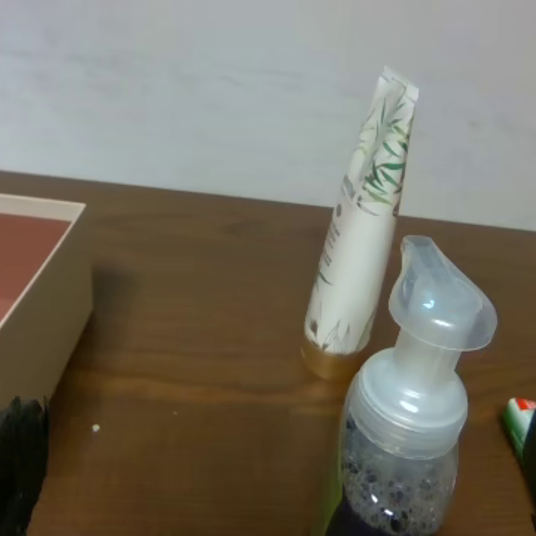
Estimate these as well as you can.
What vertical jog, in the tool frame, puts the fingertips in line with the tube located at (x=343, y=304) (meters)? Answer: The TCP, moving up or down in the end effector's frame to center on the tube located at (x=343, y=304), needs to go 0.085 m down.
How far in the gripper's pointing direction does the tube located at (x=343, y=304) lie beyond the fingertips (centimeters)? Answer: 21.0 cm forward.
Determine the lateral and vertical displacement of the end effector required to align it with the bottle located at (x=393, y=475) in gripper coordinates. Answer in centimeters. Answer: Move the gripper 3.8 cm to the right and 6.4 cm down.
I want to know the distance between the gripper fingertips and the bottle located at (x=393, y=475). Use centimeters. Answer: Estimated at 9.0 cm.
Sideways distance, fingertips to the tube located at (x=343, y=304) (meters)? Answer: Looks like 0.038 m to the right.
